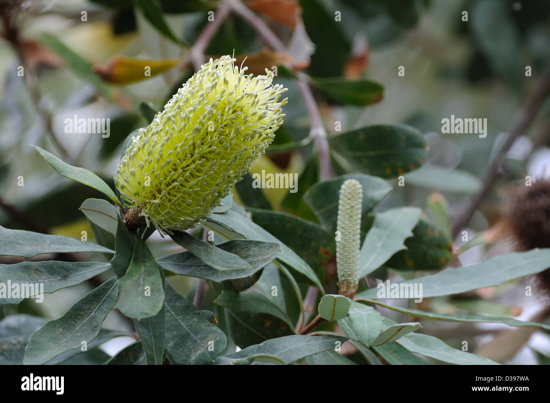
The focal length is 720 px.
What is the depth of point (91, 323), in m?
0.382
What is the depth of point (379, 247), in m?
0.492
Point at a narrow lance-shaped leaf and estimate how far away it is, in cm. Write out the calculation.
Position in the image: (208, 272)
Edges: (162, 267), (280, 251)
Size in pixels = sqrt((280 - 162)^2 + (267 - 251)^2) = 119 px
Actual size: about 6.6 cm
Distance = focal length * actual size / size in pixels = 720 * 6.6 / 119 = 39.9 cm
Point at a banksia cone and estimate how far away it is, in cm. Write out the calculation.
Position in the image: (200, 145)
Edges: (134, 214), (268, 71)
Size in pixels = sqrt((268 - 134)^2 + (214 - 71)^2) = 196 px
Actual size: about 10.5 cm
Distance = focal length * actual size / size in pixels = 720 * 10.5 / 196 = 38.6 cm
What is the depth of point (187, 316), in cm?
39.4
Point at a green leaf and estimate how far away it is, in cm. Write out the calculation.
Position in the image: (292, 347)
Edges: (216, 360), (347, 339)
Size in pixels = sqrt((347 - 216)^2 + (360 - 339)^2) = 133 px
Actual size: about 7.4 cm
Distance = focal length * actual size / size in pixels = 720 * 7.4 / 133 = 40.1 cm
